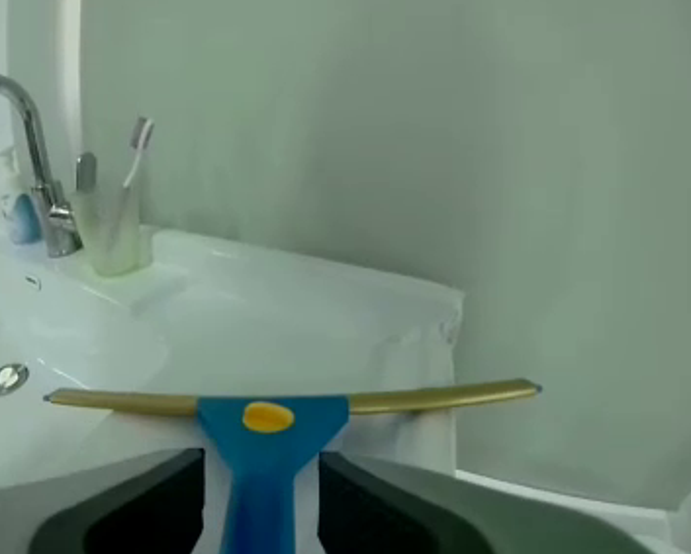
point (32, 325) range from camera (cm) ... 27
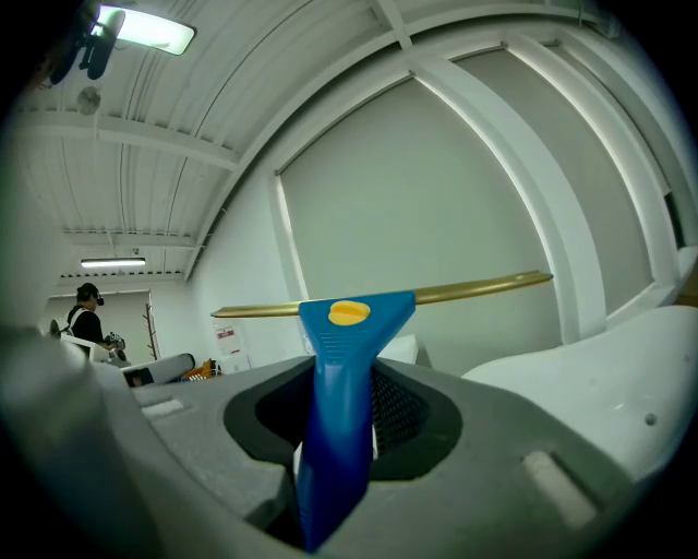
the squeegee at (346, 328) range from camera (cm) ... 10
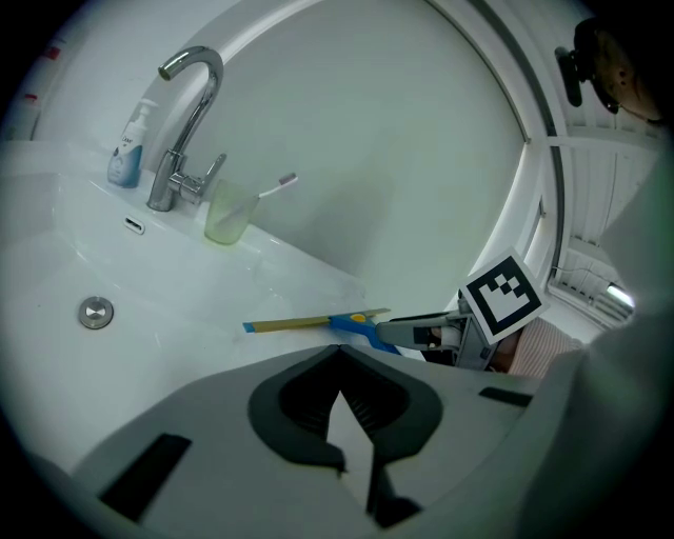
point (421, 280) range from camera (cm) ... 70
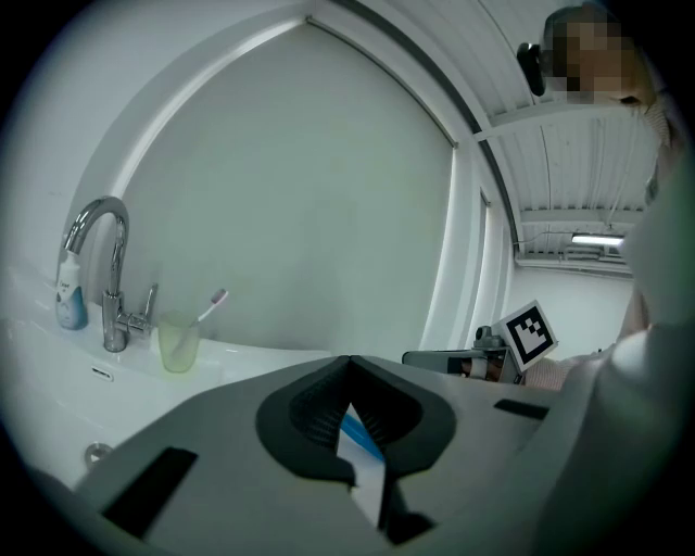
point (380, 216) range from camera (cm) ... 68
